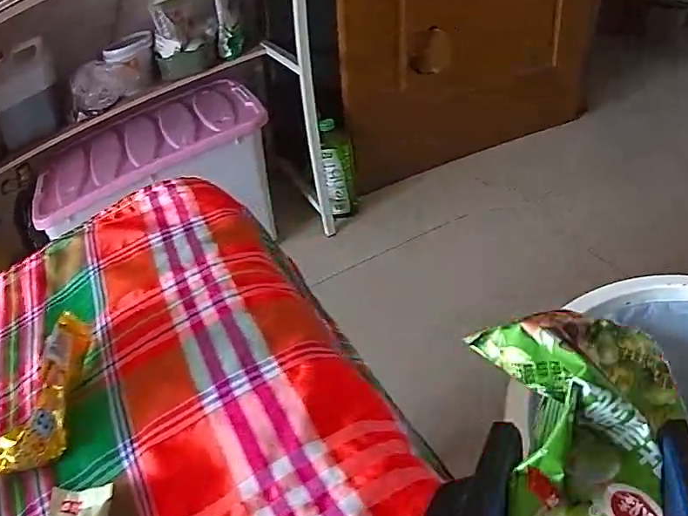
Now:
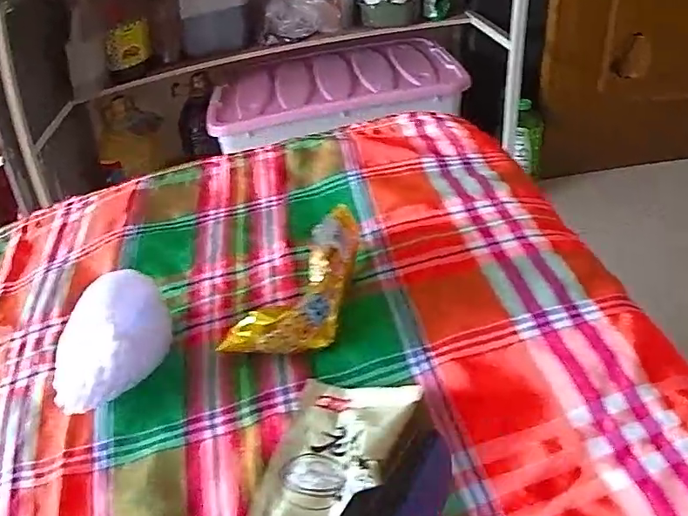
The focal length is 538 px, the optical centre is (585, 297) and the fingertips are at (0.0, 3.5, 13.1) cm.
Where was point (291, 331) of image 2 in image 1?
[30, 448]
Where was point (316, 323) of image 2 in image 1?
[47, 436]
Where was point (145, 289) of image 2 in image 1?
out of view
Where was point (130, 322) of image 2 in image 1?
out of view
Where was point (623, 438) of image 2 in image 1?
[287, 505]
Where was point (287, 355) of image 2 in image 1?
[38, 468]
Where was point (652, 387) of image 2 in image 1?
[321, 443]
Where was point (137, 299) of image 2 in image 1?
out of view
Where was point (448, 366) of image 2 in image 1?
[147, 455]
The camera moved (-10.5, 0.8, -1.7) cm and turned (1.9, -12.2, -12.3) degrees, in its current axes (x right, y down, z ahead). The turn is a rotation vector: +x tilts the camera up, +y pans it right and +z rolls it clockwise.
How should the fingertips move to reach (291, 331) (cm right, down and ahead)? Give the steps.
Match in image 1: (30, 448)
Lens distortion: too large to triangulate
Depth ≈ 20.1 cm
Right of the camera ≈ -12.4 cm
Down from the camera ≈ 1.4 cm
From the fingertips = (right, down, depth) − fingertips = (-12.4, 1.4, 20.1) − (0.0, 3.5, 13.1) = (-12.4, -2.1, 7.0) cm
If I closed now, would that point be between the fingertips? no
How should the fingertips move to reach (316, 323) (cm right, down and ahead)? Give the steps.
Match in image 1: (47, 436)
Lens distortion: too large to triangulate
Depth ≈ 20.9 cm
Right of the camera ≈ -11.5 cm
Down from the camera ≈ 1.1 cm
From the fingertips = (right, down, depth) − fingertips = (-11.5, 1.1, 20.9) − (0.0, 3.5, 13.1) = (-11.5, -2.4, 7.8) cm
If I closed now, would that point be between the fingertips? no
